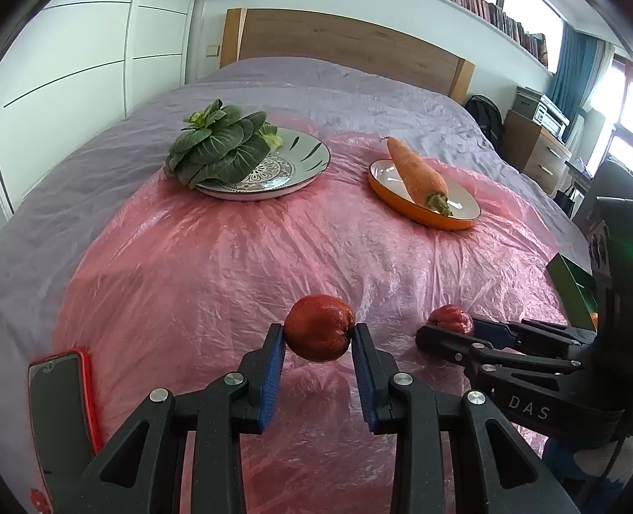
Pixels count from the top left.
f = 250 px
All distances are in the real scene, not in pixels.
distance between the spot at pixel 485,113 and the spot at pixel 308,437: 1.879 m
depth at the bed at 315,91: 0.761 m
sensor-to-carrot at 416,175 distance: 0.288 m
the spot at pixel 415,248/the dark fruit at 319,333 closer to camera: The dark fruit at 319,333
